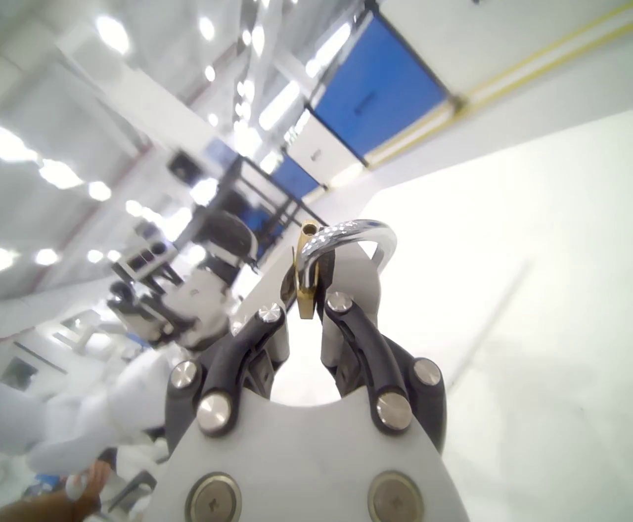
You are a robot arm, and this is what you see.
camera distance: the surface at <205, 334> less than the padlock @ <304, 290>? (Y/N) N
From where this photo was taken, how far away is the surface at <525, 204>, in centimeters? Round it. 28cm
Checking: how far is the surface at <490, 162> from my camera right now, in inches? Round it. 15in
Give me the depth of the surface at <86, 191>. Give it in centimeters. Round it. 374cm
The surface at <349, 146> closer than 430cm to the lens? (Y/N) Y
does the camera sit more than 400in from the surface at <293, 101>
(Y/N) N
